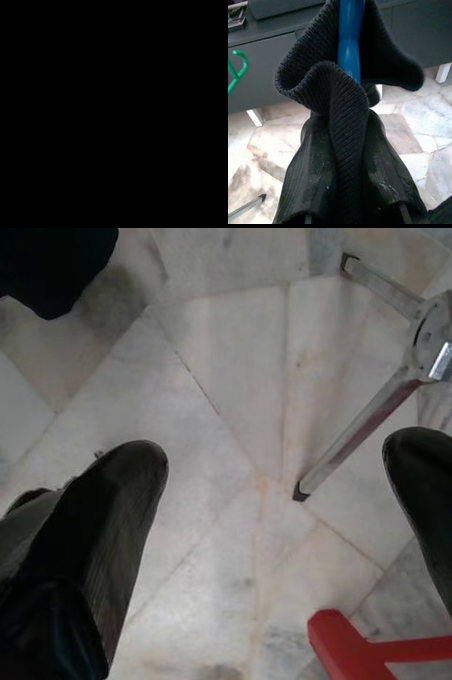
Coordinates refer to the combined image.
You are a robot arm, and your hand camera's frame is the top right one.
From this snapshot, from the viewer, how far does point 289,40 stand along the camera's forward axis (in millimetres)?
693

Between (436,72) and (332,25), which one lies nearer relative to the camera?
(332,25)

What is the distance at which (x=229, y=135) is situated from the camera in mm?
1086

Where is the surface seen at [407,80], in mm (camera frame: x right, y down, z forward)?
(30, -14, 85)

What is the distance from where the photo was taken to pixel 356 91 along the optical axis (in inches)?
2.43

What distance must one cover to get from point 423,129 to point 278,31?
78.3 centimetres

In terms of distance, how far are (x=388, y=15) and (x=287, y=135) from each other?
752 mm

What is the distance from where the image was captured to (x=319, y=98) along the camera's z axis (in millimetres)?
72

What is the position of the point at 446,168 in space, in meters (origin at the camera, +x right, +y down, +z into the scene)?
(0.445, 0.236, 0.809)

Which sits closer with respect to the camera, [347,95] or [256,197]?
[347,95]

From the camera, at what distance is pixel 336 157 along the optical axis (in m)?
0.062

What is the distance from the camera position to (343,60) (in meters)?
0.075

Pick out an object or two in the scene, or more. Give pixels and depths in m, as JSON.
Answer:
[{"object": "black ribbed knit garment", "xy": [344, 153], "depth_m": 0.061}]

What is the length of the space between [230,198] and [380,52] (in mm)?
1005

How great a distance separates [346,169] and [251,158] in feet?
3.396

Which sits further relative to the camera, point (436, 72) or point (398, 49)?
point (436, 72)

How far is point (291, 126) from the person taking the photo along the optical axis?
1070mm

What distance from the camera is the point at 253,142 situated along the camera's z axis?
3.360 feet
